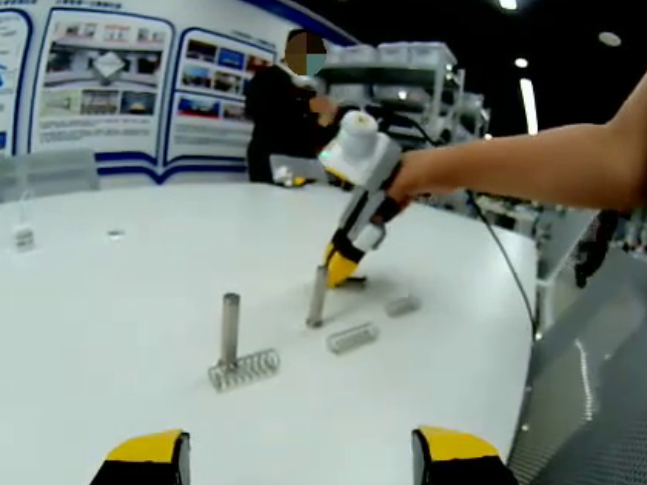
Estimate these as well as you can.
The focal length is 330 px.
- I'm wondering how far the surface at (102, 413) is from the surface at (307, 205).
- 89.3 centimeters
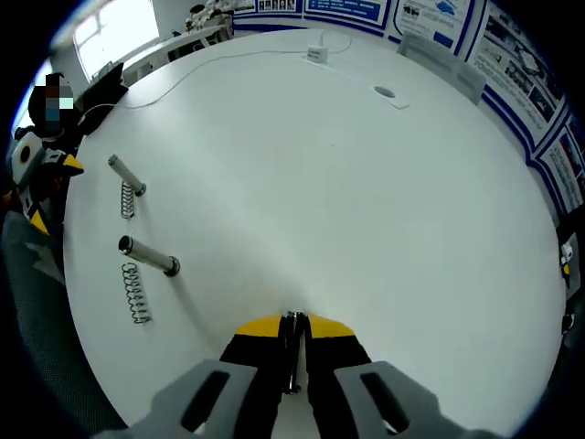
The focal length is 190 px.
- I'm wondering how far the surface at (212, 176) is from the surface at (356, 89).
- 26.9 centimeters
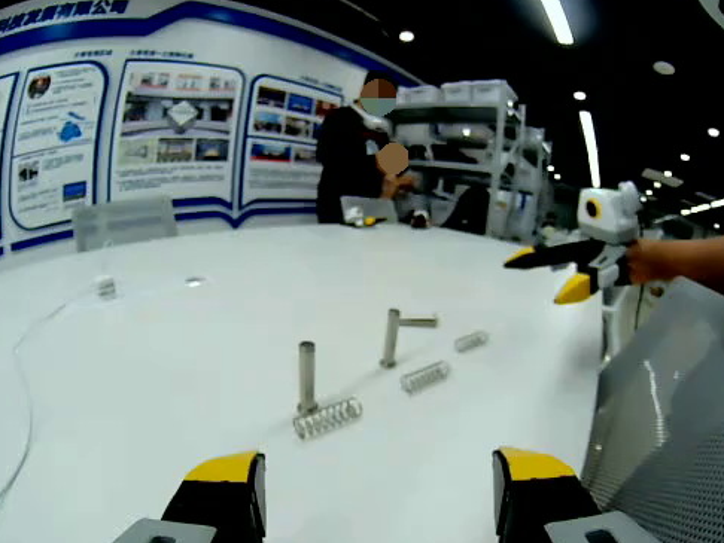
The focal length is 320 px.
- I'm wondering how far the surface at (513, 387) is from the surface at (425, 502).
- 17.0 centimeters
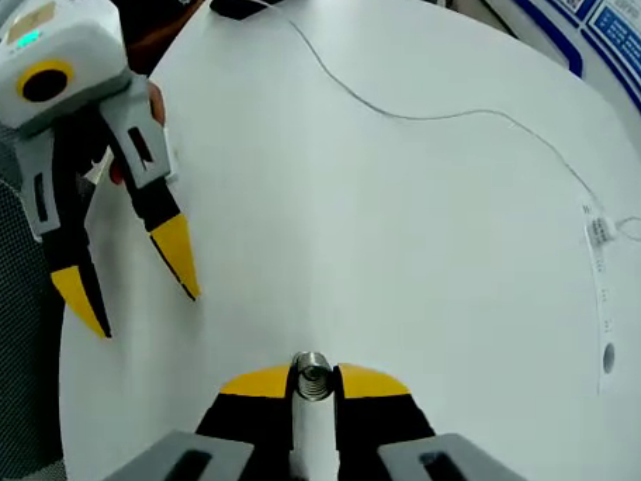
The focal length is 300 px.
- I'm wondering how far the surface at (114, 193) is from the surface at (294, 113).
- 18.5 centimeters
